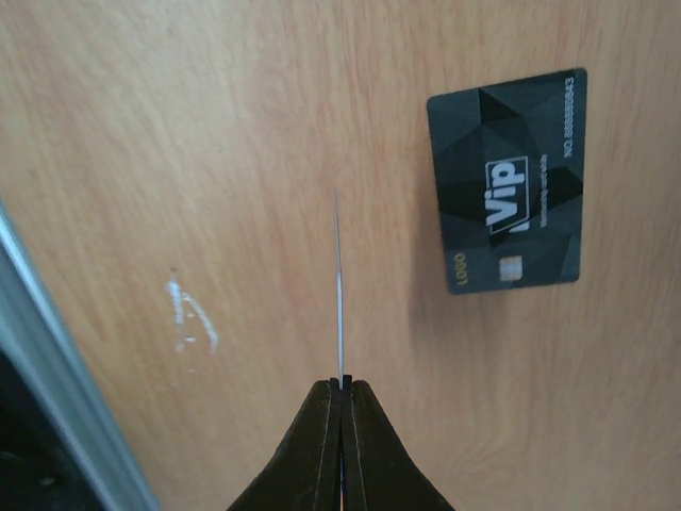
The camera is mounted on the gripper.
Question: What's the z-distance of the spot at column 100, row 376 from the camera? No need to be exact. Tell me briefly.
Answer: Maybe 0.25 metres.

Question: How far does the spot at column 47, row 348 lie from the point of view of this shot? No need to be exact. Tell me briefly.
Answer: Maybe 0.24 metres.

Question: Could you check which is nearer to the camera, the spot at column 167, row 97 or the spot at column 296, row 253? Tell me briefly.
Answer: the spot at column 167, row 97

Question: the camera and the spot at column 329, row 408 less than 0.03 metres apart?
Answer: no

